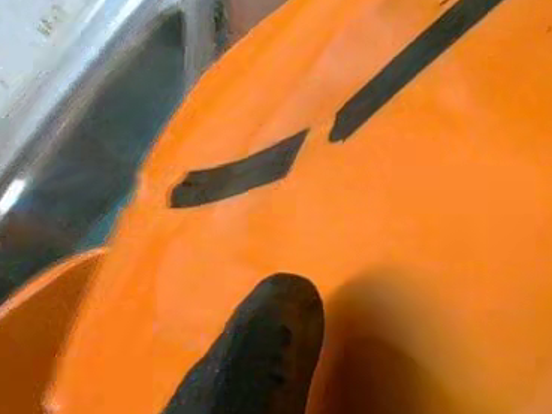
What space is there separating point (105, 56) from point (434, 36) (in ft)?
1.483

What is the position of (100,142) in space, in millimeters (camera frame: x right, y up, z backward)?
(-154, 56, -559)

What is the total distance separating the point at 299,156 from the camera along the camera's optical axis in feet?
0.528

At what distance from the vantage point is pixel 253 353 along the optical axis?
0.074 metres

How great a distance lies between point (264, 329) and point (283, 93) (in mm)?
134

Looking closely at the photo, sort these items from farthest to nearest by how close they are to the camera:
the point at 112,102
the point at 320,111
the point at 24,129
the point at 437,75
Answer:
the point at 24,129 → the point at 112,102 → the point at 320,111 → the point at 437,75

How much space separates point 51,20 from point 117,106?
0.423 ft

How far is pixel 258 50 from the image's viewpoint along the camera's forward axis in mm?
242

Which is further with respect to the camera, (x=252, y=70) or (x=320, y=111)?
(x=252, y=70)

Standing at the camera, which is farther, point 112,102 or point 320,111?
point 112,102

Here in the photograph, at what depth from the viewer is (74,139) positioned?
559 millimetres

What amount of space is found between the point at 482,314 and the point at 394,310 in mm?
17

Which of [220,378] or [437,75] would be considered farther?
[437,75]

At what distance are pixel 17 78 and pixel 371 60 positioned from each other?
0.556 m

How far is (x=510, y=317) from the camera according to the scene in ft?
0.254

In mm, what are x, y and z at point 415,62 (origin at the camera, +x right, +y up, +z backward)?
(33, 34, -139)

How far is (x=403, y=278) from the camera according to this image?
98 millimetres

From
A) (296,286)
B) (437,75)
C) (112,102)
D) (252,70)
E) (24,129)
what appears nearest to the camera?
(296,286)

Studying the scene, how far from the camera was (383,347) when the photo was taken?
92mm

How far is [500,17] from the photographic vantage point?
122 millimetres

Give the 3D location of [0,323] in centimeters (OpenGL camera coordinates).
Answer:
(-15.1, -6.5, -34.7)

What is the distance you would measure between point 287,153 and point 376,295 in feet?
0.251

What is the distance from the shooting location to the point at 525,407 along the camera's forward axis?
0.068 metres
